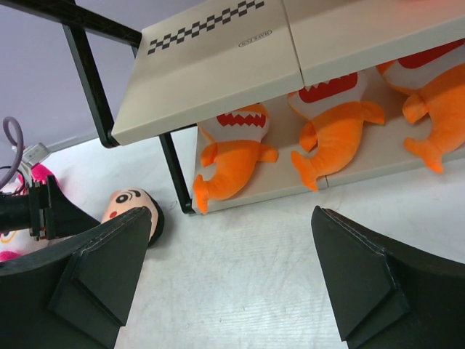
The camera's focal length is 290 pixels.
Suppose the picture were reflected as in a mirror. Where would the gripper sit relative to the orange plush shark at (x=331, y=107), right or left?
right
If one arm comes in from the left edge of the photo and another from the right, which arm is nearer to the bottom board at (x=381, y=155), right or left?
right
